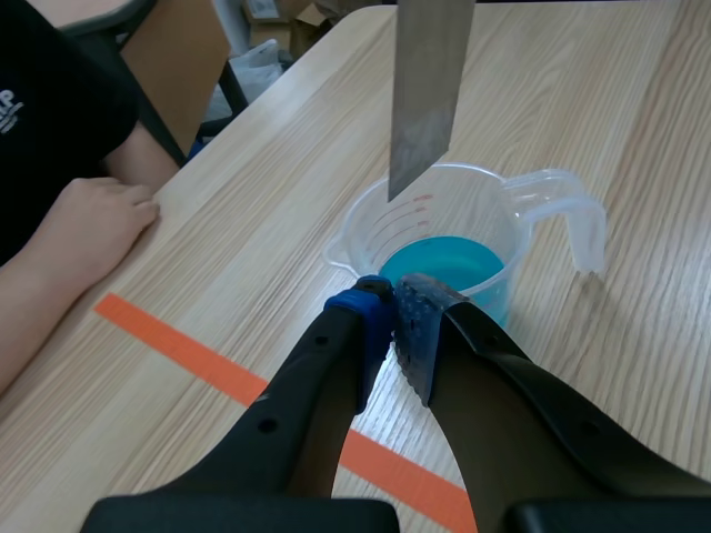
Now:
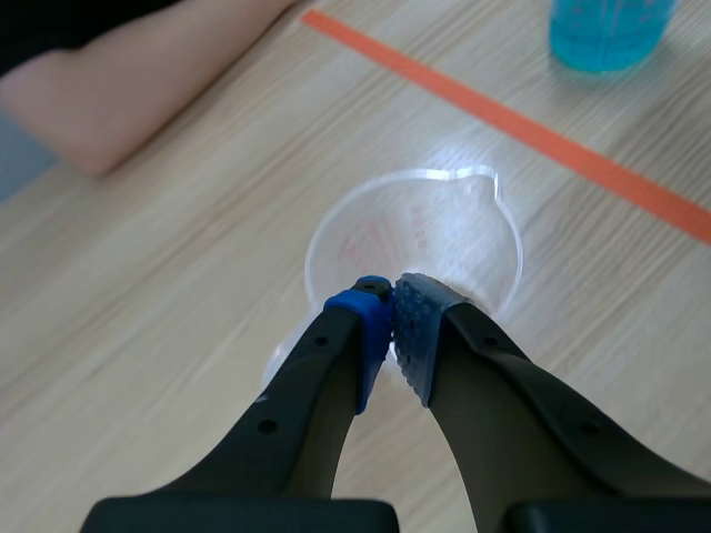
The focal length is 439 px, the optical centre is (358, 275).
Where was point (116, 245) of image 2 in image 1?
out of view
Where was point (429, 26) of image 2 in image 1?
[246, 310]
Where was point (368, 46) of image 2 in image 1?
[176, 347]
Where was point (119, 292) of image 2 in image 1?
out of view
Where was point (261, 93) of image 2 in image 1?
[37, 443]
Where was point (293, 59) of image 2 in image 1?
[83, 378]
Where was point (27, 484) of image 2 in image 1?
out of view
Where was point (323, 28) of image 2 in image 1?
[122, 324]
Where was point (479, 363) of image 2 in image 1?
on the gripper
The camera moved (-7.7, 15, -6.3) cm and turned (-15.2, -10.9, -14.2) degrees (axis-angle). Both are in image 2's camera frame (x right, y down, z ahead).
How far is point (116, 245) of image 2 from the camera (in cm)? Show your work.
Same point in image 1: out of view, so can't triangulate
Estimated depth ~ 36.3 cm
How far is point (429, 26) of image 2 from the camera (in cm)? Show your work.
Same point in image 1: (246, 310)
Lens distortion: small
Without the rotation = (246, 310) rotated by (15.2, 10.9, 14.2) degrees = (339, 176)
Disparity in y = 176 - 26 = 150 px
Pixels from centre = 176 - 275 = -99 px
Depth = (focal length * move down - pixels from centre * move ahead) / disparity = (439 * 15 - (-99) * (-6.3)) / 150 = (6585 - 623.7) / 150 = 5961.3 / 150 = 39.7 cm
